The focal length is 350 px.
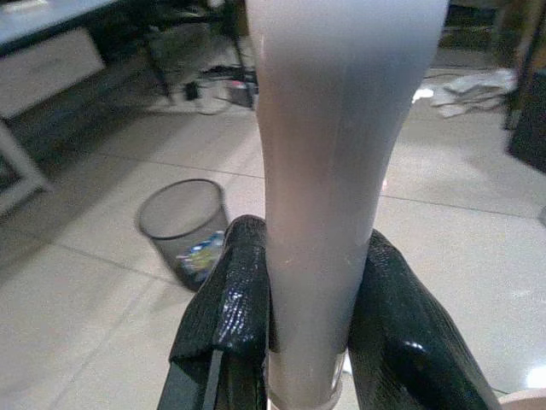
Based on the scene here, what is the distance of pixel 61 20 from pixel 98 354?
0.813m

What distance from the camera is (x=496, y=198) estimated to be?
1.019 m

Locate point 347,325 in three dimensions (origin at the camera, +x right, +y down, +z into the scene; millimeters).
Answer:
(16, 26, 77)

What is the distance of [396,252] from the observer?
75 mm

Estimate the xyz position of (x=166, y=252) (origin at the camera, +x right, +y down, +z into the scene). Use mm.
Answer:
(-261, 110, 824)

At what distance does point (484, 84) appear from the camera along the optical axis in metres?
1.344

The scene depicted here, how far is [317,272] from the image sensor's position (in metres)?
0.064

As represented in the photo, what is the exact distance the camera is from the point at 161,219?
0.904 meters

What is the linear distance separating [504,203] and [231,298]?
1154 mm

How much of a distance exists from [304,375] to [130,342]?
0.904m

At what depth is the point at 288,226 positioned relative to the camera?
0.199ft

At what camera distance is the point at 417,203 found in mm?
1051

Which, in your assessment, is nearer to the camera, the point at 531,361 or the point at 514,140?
the point at 531,361

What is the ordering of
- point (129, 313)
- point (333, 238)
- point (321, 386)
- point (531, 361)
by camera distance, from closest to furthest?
point (333, 238)
point (321, 386)
point (531, 361)
point (129, 313)

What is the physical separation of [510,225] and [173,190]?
0.911m

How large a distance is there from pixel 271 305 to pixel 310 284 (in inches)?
0.41

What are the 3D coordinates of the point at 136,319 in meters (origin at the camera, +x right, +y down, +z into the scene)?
(-0.365, 0.294, 0.899)

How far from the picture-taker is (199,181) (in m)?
0.905

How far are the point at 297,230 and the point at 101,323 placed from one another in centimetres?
100.8

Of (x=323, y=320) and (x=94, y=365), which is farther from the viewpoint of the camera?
(x=94, y=365)

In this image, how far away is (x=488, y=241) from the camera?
3.003 feet

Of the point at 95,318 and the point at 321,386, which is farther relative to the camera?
the point at 95,318

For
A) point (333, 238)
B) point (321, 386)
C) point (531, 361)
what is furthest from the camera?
point (531, 361)
